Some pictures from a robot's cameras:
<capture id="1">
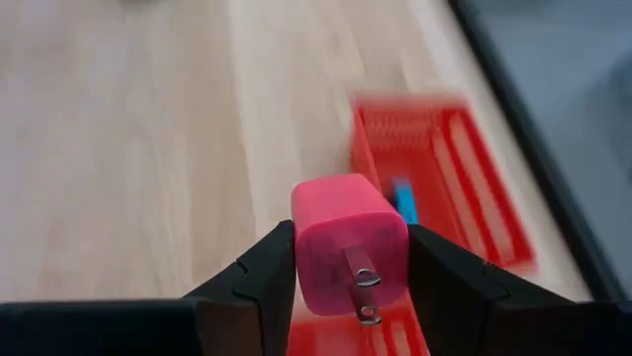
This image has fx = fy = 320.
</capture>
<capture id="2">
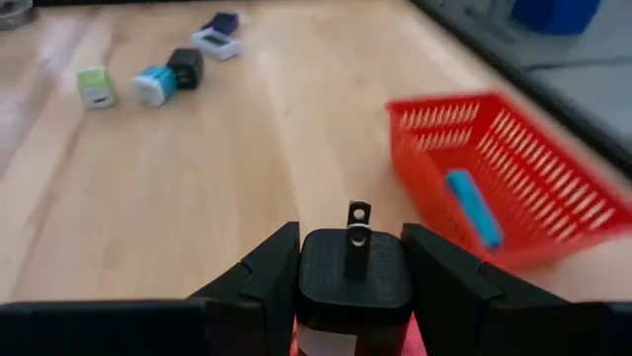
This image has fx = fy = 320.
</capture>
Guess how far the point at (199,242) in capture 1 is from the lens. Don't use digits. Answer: twenty-four centimetres
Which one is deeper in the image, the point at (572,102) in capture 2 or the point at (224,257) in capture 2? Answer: the point at (572,102) in capture 2
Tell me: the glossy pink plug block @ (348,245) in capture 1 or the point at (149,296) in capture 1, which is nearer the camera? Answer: the glossy pink plug block @ (348,245) in capture 1
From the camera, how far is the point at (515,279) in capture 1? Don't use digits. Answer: seven centimetres
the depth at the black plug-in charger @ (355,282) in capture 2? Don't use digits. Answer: eight centimetres
